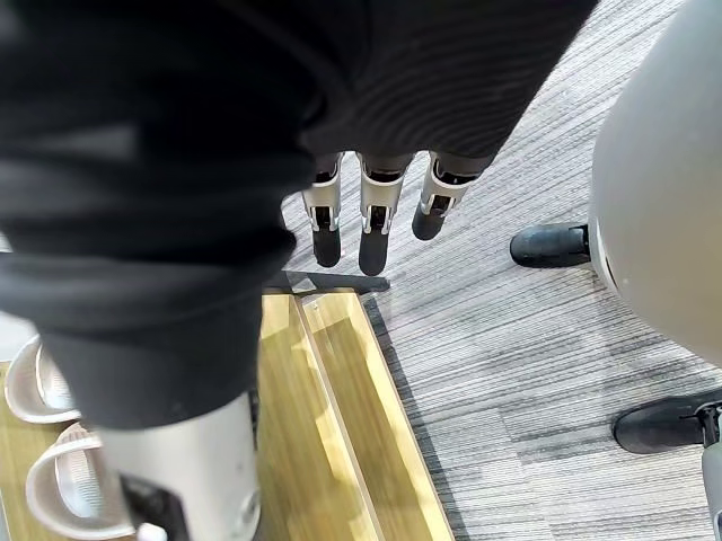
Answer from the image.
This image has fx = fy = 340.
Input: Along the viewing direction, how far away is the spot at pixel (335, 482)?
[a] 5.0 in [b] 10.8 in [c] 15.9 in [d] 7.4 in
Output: c
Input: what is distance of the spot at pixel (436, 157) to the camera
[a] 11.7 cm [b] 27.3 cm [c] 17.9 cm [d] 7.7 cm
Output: a
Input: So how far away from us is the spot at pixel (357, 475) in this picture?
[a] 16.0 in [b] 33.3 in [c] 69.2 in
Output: a
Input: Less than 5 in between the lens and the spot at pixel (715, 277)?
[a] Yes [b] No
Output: b
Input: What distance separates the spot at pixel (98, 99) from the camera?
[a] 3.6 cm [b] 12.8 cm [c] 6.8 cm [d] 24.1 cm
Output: a
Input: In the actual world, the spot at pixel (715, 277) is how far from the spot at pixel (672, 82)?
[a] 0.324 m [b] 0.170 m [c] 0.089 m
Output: c
